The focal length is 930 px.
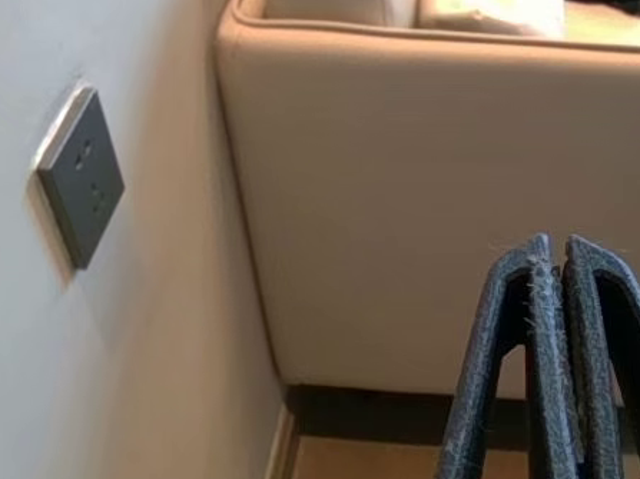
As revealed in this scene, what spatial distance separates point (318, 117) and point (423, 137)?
4.05 inches

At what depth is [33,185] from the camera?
579 millimetres

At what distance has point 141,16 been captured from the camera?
0.739 meters

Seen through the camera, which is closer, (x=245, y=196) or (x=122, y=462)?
(x=122, y=462)

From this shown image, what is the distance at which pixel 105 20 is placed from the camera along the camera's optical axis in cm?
67.4

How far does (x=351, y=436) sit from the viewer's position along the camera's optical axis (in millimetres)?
1361

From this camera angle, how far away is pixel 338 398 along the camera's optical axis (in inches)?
55.66

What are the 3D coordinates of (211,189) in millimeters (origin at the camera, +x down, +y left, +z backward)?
(-45, 100, -932)

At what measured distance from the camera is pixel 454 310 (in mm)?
1095

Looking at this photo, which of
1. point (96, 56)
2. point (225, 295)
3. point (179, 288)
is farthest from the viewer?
point (225, 295)

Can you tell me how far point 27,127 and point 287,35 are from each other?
36.8 centimetres

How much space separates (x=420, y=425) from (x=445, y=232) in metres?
0.448

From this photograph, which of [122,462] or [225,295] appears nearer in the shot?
[122,462]

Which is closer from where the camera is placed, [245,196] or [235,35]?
[235,35]

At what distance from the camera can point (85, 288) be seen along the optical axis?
65.5cm

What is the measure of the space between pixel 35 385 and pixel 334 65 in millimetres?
430

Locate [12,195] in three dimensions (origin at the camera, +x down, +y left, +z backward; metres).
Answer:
(-0.022, 0.167, -0.557)

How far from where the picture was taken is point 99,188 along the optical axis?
0.649 meters

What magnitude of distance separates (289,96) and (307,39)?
0.061 metres

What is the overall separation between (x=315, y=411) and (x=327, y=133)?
58.0cm

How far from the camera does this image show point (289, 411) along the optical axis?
4.399 feet

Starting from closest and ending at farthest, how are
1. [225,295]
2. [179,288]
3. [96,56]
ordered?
1. [96,56]
2. [179,288]
3. [225,295]

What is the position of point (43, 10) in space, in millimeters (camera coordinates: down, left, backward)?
(-130, 155, -586)
